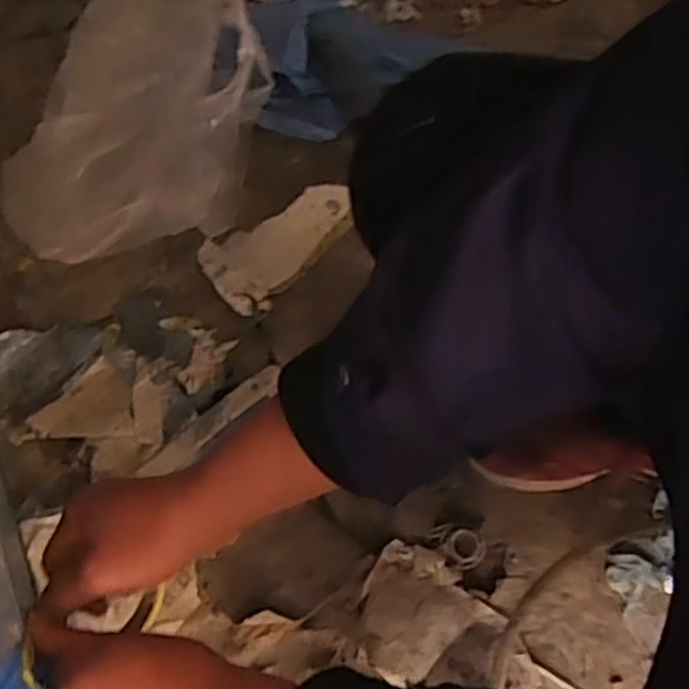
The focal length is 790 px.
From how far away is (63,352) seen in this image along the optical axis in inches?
30.64

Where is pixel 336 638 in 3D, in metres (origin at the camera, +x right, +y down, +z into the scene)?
(-0.010, 0.277, 0.725)

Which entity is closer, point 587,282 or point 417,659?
point 587,282

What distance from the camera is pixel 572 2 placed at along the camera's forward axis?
3.114 feet

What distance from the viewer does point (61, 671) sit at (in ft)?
1.454

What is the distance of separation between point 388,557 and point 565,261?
19.17 inches

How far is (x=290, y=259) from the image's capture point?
0.835m

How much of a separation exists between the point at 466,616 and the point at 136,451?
13.94 inches

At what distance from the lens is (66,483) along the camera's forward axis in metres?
0.731

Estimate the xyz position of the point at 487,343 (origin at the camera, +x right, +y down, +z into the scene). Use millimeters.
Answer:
(62, 1, 362)

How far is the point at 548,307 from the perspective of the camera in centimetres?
34.9

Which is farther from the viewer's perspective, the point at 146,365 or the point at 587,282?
the point at 146,365

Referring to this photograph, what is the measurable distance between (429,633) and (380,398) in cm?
43.3

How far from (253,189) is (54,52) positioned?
0.305 metres

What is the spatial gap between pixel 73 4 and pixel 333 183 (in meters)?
0.382

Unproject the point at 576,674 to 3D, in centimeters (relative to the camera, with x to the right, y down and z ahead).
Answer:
(21.7, 31.7, 75.9)

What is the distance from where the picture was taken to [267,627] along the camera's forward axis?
28.05 inches

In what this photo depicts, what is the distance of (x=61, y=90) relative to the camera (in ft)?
2.160

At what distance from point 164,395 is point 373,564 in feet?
0.854

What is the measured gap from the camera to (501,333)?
35.9cm
